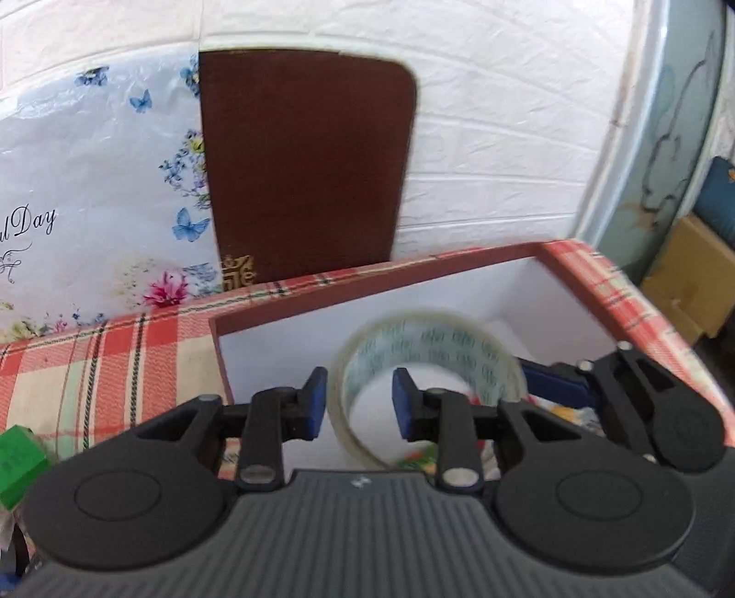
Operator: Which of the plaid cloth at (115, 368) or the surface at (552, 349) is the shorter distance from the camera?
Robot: plaid cloth at (115, 368)
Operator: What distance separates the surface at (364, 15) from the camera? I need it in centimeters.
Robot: 24.4
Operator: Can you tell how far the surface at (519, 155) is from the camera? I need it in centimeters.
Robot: 44.2
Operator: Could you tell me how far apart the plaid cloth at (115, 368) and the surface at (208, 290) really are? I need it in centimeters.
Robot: 13.3
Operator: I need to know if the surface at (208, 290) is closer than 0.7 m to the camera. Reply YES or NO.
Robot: YES
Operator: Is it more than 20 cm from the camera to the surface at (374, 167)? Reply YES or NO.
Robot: YES
